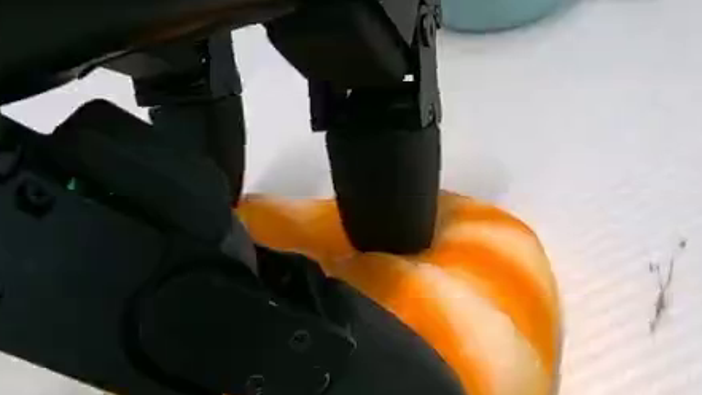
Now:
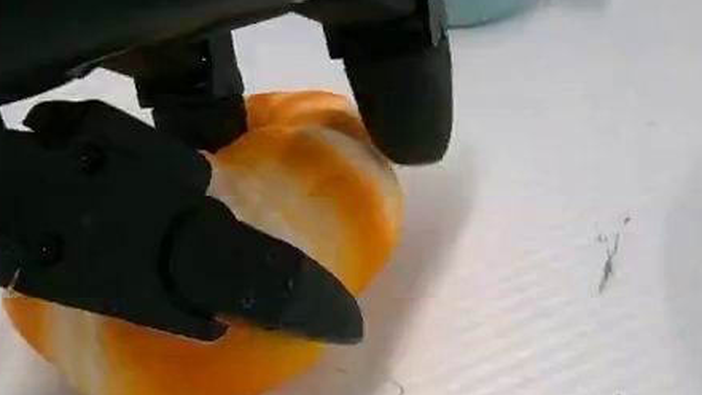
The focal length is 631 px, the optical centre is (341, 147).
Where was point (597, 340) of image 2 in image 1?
[649, 391]
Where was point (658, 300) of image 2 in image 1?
out of view
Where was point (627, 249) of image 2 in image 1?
[684, 279]
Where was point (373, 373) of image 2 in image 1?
out of view
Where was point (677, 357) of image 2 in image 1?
out of view
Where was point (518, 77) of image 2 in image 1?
[557, 82]
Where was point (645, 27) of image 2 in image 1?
[699, 16]
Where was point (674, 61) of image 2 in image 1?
out of view
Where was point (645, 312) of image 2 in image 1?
out of view
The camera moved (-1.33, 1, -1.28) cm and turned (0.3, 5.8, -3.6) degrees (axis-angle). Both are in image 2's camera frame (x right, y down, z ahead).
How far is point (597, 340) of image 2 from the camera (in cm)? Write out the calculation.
In image 1: (649, 391)
Lens distortion: small
Corrected for the turn = (649, 391) rotated by (-0.3, -5.8, 3.6) degrees = (559, 401)
Parallax in y = 401 − 340 = 61 px
Pixels from centre = 401 − 147 = 254 px
Depth = (focal length × move down − pixels from centre × move ahead) ÷ parallax = (631 × 1 − 254 × (-1.28)) ÷ 61 = (631 − (-325.12)) ÷ 61 = 956.12 ÷ 61 = 15.7 cm
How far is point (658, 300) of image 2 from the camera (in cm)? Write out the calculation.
In image 1: out of view, so can't triangulate
Depth ≈ 15.9 cm
